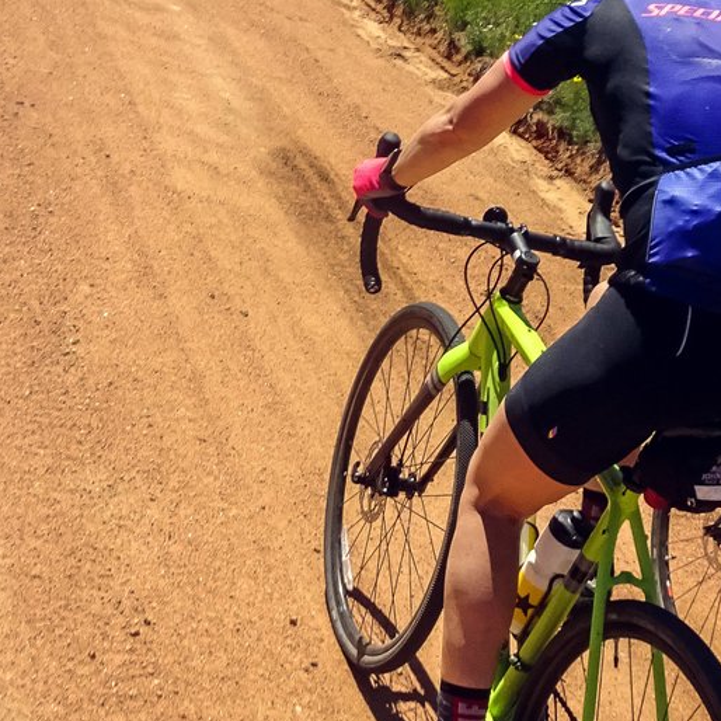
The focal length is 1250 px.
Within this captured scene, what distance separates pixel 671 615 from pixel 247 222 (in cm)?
413

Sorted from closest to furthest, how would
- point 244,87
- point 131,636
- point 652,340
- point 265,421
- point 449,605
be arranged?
1. point 652,340
2. point 449,605
3. point 131,636
4. point 265,421
5. point 244,87

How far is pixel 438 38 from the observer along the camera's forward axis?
1007cm

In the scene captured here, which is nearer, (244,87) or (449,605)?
(449,605)

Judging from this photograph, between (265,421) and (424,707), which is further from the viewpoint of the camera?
(265,421)

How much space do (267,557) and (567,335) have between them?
1.80 m

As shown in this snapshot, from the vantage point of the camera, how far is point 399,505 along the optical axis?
3961 mm

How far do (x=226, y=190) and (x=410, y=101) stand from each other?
2550mm

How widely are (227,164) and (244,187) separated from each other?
0.29 meters

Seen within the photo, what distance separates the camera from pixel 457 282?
618 centimetres

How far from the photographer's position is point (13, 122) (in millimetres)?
6658

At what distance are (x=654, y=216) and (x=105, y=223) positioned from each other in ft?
12.7

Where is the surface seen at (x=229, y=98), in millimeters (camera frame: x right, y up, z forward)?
(-823, 1645, 7784)

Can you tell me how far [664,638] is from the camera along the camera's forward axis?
8.26ft

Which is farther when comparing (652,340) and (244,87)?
(244,87)

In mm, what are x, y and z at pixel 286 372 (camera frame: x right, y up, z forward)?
(-294, -40, 5101)

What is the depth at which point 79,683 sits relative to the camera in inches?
136

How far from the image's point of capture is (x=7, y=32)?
791 cm

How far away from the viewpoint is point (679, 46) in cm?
251

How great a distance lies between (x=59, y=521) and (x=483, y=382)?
1509 millimetres

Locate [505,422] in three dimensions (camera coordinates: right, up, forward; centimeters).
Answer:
(32, -13, 274)

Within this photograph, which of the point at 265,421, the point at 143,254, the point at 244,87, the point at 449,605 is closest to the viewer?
the point at 449,605

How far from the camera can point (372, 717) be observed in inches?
142
